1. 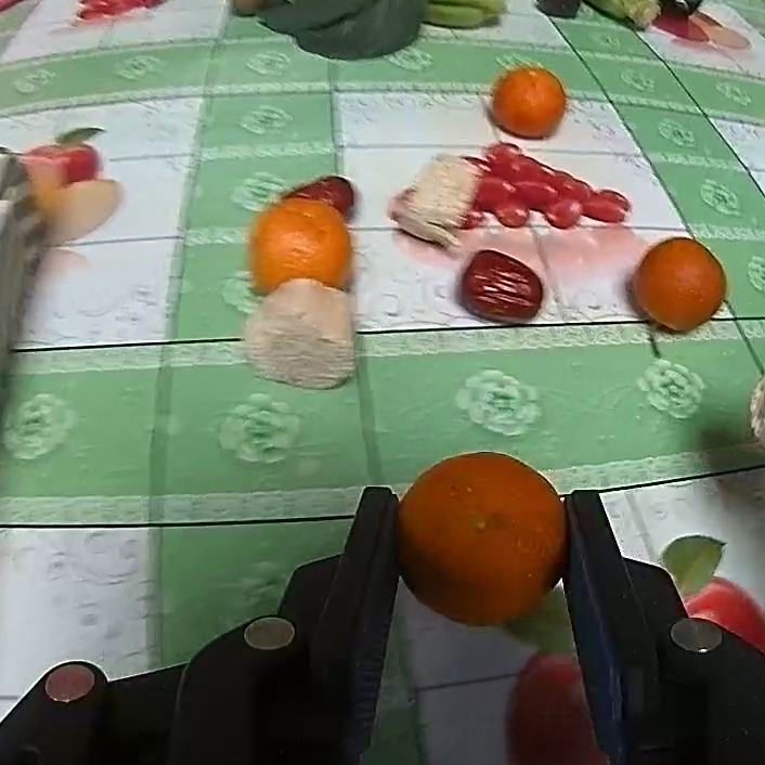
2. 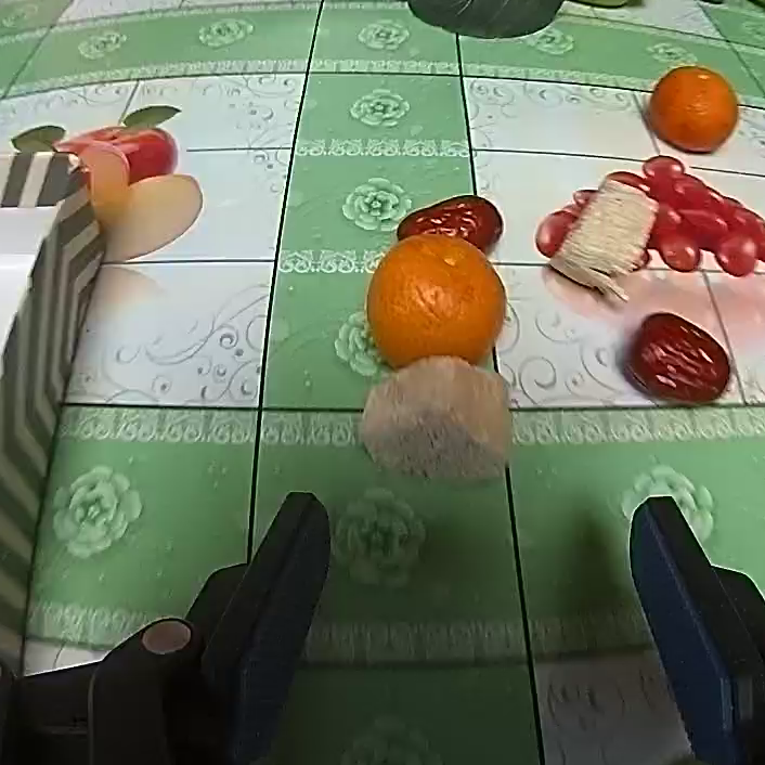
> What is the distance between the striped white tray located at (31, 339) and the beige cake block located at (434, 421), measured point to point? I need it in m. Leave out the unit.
0.093
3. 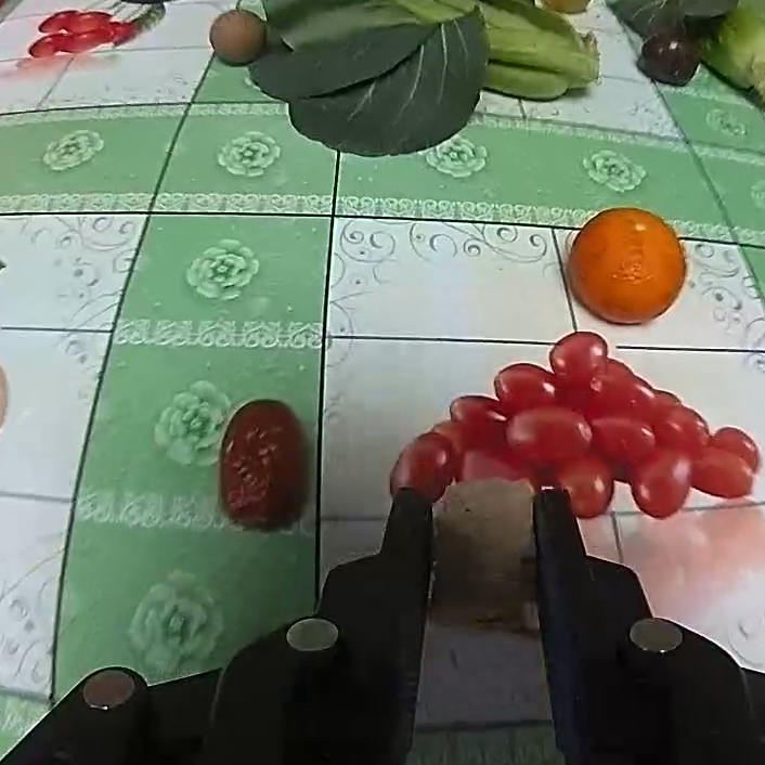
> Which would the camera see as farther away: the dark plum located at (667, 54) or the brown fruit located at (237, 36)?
dark plum
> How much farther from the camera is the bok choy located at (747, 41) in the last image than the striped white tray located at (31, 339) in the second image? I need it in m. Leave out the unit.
0.151
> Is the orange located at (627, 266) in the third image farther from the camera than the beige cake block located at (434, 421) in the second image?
yes
